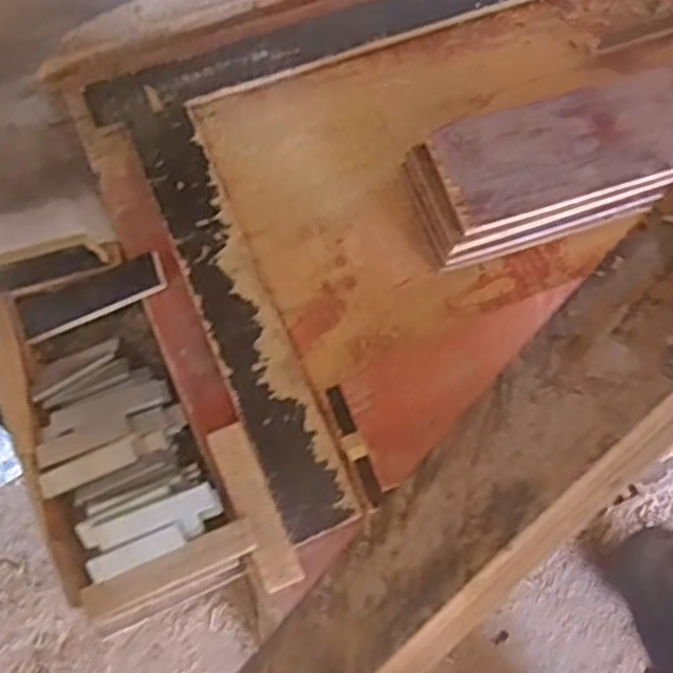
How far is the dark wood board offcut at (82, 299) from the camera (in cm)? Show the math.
Edge pixels: (20, 322), (163, 272)
Real size: about 18.5 cm
Size in pixels = sqrt((163 - 20)^2 + (322 - 272)^2) = 151 px
Focal length: about 740 px
Distance from the camera = focal length * real size / size in pixels = 740 * 18.5 / 151 = 90.7 cm
